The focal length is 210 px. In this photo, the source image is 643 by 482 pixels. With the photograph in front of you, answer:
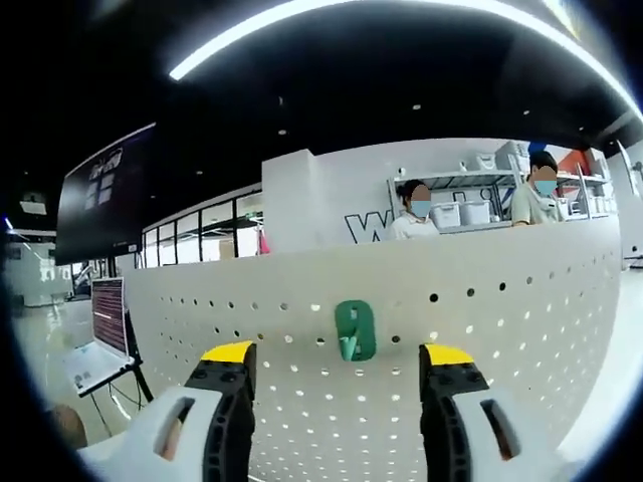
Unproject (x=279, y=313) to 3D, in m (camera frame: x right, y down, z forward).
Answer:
(-0.039, 0.049, 0.145)

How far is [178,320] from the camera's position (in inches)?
7.06

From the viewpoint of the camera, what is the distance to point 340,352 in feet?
0.44

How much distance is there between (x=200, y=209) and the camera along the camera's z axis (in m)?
3.78

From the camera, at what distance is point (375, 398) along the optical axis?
0.13 metres

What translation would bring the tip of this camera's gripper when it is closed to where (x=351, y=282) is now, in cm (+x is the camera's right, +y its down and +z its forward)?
(0.0, -3.2, 0.5)

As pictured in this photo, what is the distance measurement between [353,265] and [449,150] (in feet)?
9.76

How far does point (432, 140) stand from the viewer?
2392mm

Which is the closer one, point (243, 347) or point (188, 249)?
point (243, 347)

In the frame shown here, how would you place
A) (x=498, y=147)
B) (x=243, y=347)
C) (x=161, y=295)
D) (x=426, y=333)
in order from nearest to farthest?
(x=243, y=347)
(x=426, y=333)
(x=161, y=295)
(x=498, y=147)

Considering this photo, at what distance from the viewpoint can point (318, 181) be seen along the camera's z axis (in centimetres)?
277.3

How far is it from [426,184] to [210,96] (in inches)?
101.69

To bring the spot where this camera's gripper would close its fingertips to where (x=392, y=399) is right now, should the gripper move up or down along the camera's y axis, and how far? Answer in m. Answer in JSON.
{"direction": "down", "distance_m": 0.058}

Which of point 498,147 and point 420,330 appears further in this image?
point 498,147

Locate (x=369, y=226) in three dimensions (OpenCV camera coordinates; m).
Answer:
(0.442, -0.246, 2.591)

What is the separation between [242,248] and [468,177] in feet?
12.18

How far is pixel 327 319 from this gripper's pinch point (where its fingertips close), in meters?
0.02

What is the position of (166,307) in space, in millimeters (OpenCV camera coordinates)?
(-198, 73, 186)

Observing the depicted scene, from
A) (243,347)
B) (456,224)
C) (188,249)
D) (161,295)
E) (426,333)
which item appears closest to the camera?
(243,347)

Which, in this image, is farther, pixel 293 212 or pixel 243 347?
pixel 293 212

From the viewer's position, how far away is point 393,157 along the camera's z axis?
2.53m

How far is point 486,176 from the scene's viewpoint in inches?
73.95

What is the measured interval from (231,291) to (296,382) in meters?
0.09

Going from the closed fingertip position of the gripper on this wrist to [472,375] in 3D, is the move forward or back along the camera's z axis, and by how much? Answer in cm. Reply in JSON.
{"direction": "back", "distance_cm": 6.4}

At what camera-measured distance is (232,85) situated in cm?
152.2

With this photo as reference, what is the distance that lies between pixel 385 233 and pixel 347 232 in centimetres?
47.5

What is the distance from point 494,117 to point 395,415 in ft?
10.75
